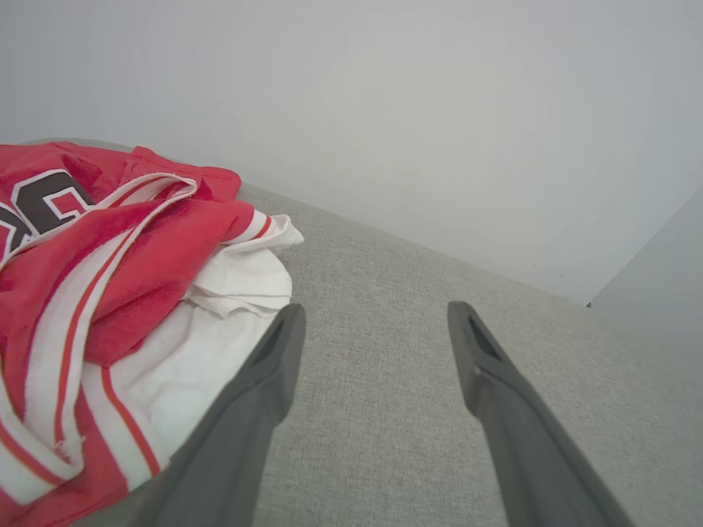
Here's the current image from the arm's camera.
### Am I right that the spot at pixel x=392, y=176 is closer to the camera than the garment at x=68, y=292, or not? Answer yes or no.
No.

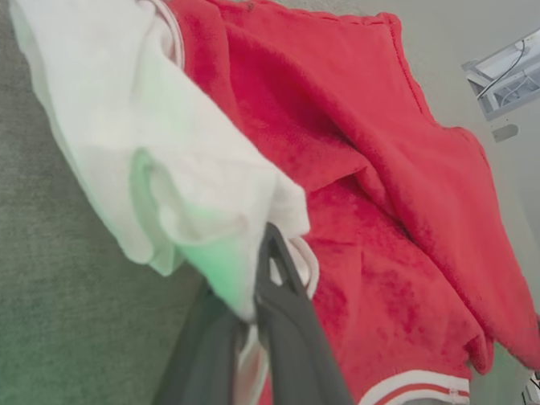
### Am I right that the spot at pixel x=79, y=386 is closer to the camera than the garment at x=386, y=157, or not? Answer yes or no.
Yes.

